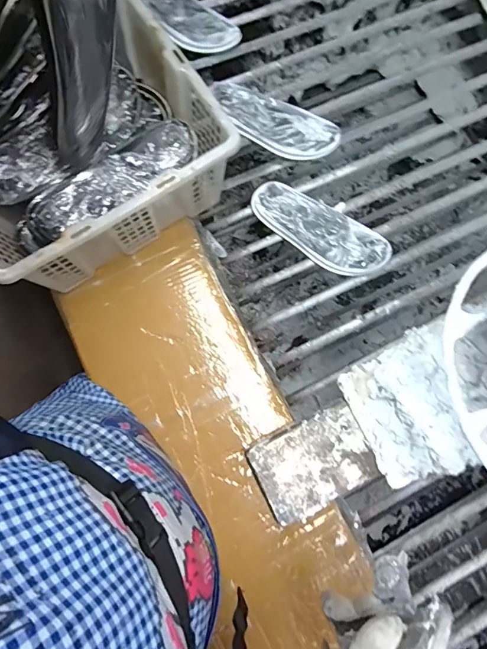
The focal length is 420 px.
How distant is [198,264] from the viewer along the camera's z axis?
2.172 ft

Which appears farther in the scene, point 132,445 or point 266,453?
point 266,453

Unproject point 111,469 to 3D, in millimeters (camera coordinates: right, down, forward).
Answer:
(-112, 123, 359)

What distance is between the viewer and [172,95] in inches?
23.93

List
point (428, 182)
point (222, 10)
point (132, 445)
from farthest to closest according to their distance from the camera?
point (428, 182) → point (222, 10) → point (132, 445)

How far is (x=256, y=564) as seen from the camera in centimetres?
58.5

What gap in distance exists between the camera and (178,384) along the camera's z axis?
62.4 cm

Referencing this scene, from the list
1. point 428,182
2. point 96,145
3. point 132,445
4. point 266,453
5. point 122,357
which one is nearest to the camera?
point 132,445

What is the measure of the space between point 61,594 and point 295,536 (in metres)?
0.42

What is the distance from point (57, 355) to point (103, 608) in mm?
1134

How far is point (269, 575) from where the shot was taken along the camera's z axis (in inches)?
22.87

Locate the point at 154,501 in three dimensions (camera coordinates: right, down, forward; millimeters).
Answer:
(-75, 149, 358)

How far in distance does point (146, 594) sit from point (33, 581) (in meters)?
0.09

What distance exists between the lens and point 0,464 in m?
0.26

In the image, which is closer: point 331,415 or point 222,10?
point 331,415

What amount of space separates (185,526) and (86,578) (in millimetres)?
136

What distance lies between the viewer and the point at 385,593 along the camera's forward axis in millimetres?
396

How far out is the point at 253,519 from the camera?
58.7cm

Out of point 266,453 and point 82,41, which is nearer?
point 82,41

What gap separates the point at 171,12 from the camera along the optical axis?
0.81 meters

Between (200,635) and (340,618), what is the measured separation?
130 mm

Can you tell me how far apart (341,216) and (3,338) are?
1.08 m

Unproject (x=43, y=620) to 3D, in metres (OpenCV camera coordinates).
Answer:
(-0.094, 0.139, 0.201)
